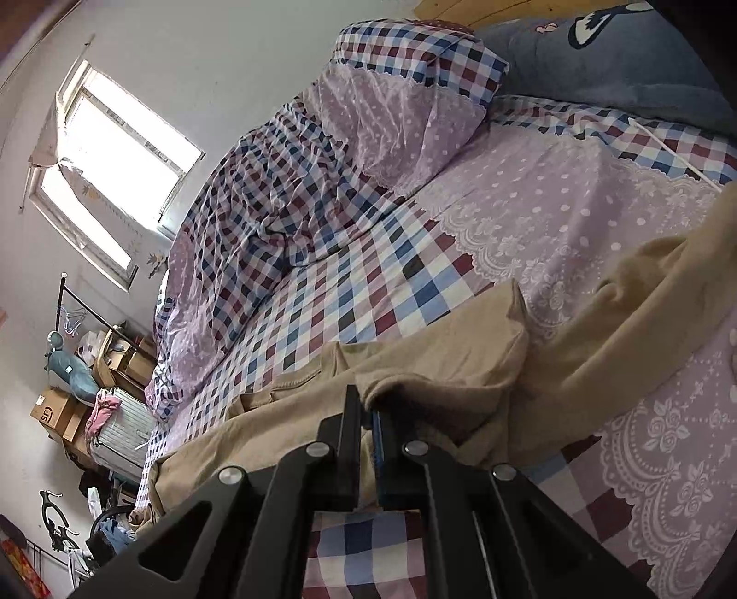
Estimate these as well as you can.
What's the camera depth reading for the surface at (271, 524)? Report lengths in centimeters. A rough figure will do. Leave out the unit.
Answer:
5
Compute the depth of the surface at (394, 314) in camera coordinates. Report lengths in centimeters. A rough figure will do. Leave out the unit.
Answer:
28
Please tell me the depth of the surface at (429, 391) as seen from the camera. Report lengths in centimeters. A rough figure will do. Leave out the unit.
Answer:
11
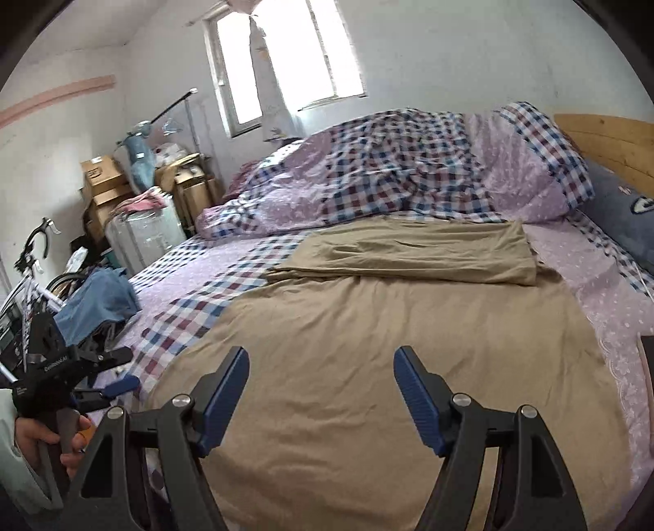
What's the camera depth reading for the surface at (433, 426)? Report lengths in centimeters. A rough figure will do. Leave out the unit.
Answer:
6
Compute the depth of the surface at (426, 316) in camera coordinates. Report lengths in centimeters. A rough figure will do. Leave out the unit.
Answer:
28
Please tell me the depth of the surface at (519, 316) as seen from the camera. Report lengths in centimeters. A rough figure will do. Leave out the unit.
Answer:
23
